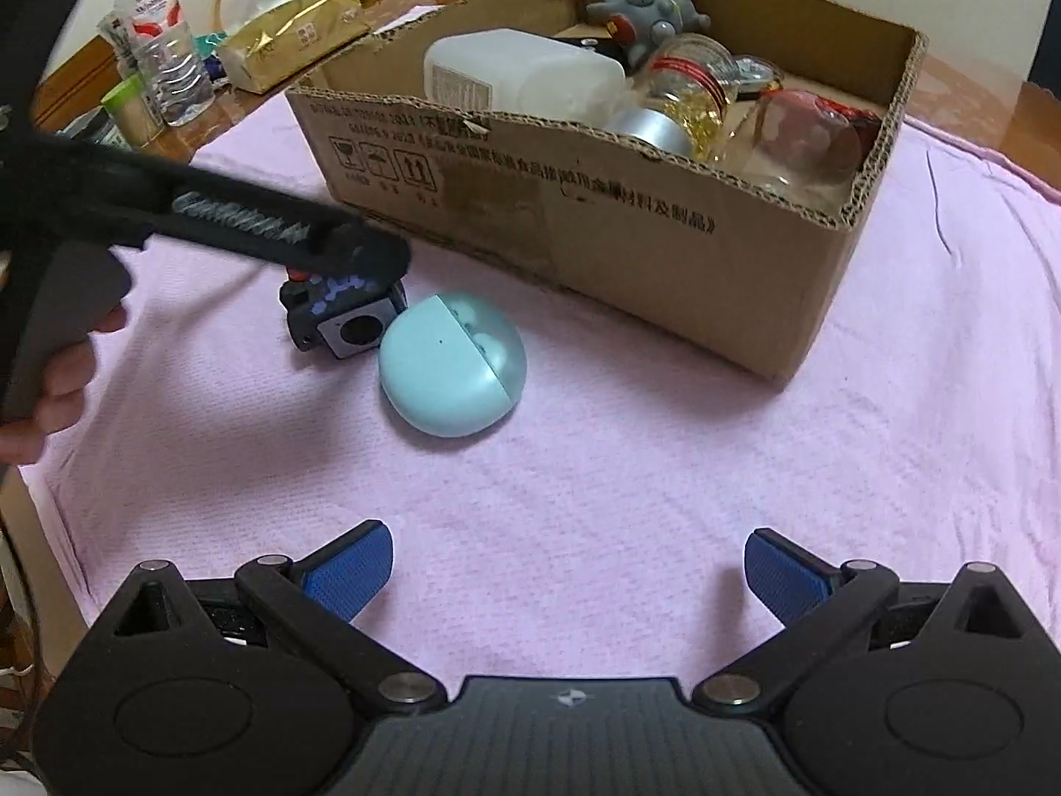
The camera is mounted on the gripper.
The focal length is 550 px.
For the pale blue round case, the width is 0.05 m.
From the cardboard box located at (663, 221) to the gold foil bag located at (294, 33) it is 0.45 m.
